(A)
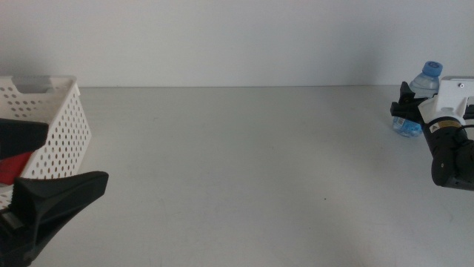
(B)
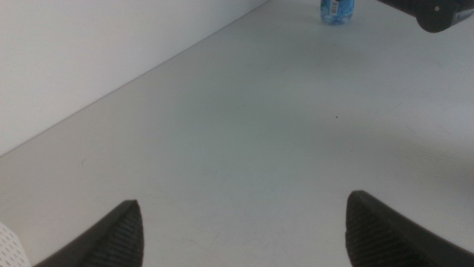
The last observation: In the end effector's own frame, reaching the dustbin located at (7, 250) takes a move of 11.6 inches to the left, 8.6 inches down and 9.6 inches forward.
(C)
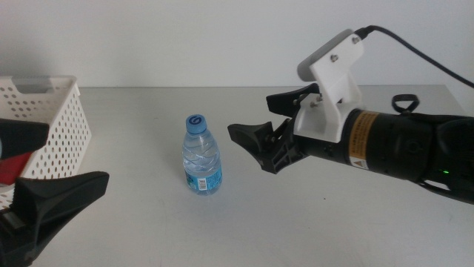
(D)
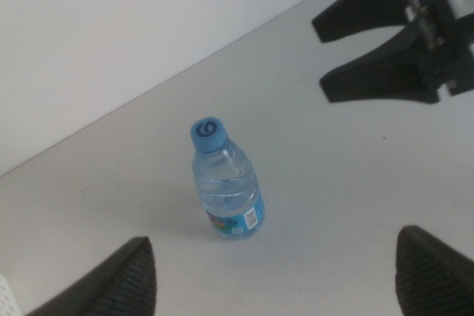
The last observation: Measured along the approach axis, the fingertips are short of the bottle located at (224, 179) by 9.6 inches.
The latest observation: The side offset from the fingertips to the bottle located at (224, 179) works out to 1.7 inches to the left.
